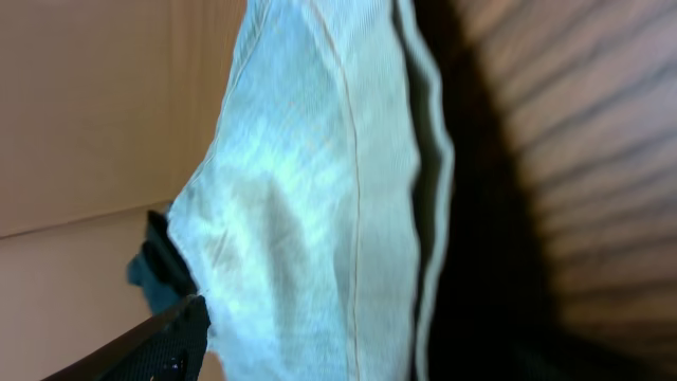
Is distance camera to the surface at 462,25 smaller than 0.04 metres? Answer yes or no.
no
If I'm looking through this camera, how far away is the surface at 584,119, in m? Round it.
0.07 metres.
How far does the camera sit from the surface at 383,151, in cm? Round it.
9 centimetres from the camera.
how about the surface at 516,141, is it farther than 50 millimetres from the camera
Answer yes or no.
yes
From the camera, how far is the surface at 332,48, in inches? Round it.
That's 4 inches.
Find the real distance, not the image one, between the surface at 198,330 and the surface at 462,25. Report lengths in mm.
Just about 103 millimetres.
